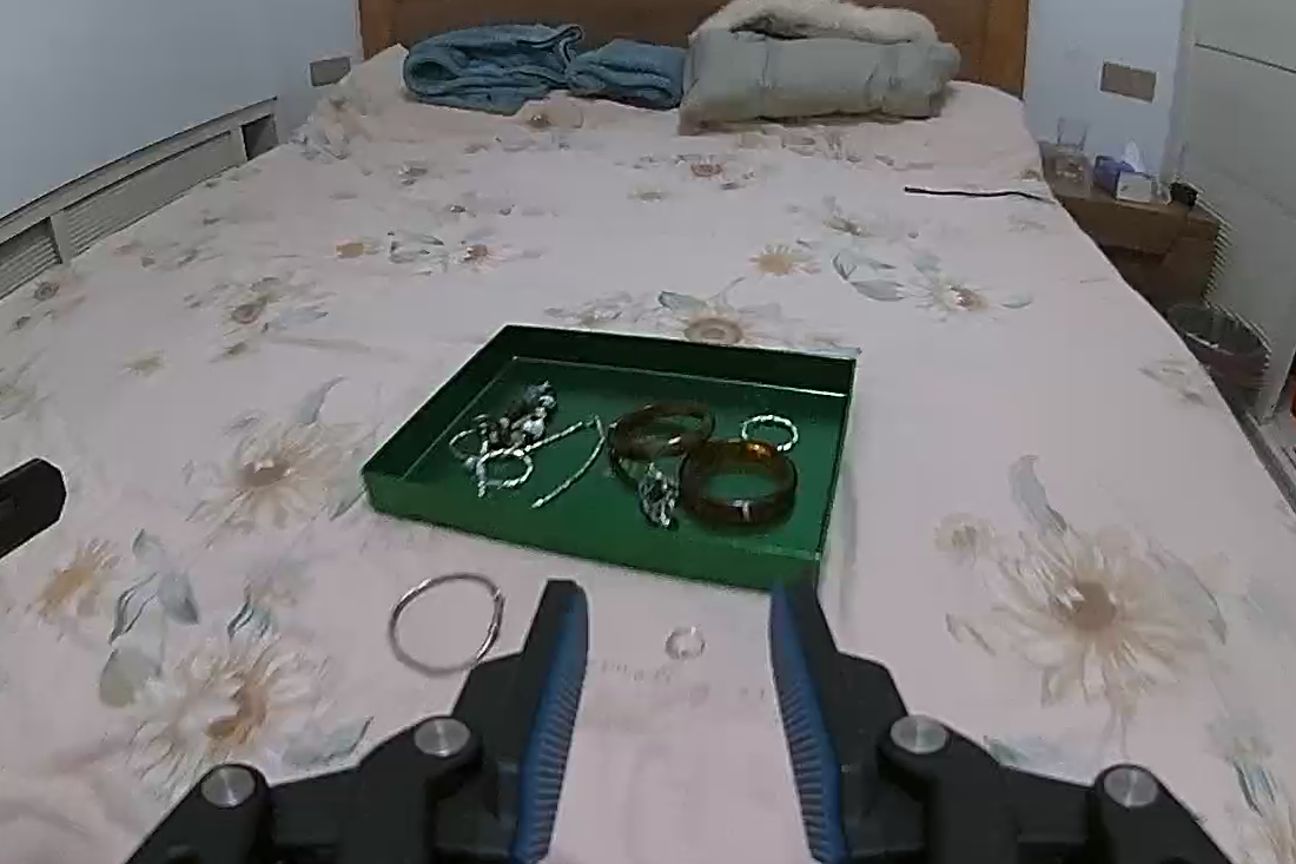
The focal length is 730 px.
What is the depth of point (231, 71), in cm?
180.1
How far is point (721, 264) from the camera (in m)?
0.782
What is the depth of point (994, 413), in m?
0.524
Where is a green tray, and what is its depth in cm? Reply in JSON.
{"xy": [601, 371], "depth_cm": 59.3}
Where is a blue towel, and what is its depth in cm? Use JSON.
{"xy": [496, 67], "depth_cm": 148.1}
